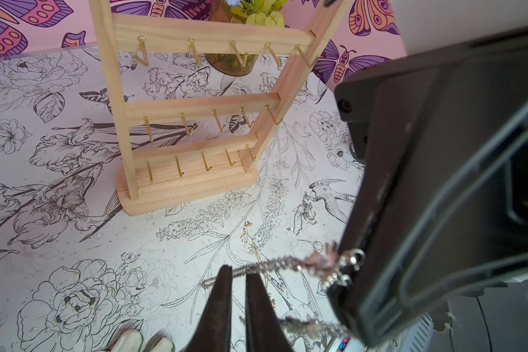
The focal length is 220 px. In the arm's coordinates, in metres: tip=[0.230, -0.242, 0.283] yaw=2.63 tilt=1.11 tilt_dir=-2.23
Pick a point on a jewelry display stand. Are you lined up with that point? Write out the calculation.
Jewelry display stand: at (201, 104)
Where the gripper would land, going straight down: (183, 307)
Error right in the picture ≈ -0.023 m (measured parallel to the ground, though from here the point appears right of the landing spot)
Error up in the picture ≈ 0.186 m
Picture right, in the arm's axes = (cos(yaw), sin(yaw)) = (cos(2.63), sin(2.63)) = (-0.872, 0.490)
Picture up, in the arm's axes = (-sin(yaw), cos(yaw)) = (-0.490, -0.872)
Move = error right * picture right + error up * picture up = -0.023 * (-0.872, 0.490) + 0.186 * (-0.490, -0.872) = (-0.071, -0.173) m
Target = tip + move = (0.230, -0.242) + (-0.071, -0.173) = (0.159, -0.415) m
Length of the move = sqrt((-0.071)^2 + (-0.173)^2) = 0.187 m
Lined up (within 0.02 m)? 0.187 >= 0.02, so no
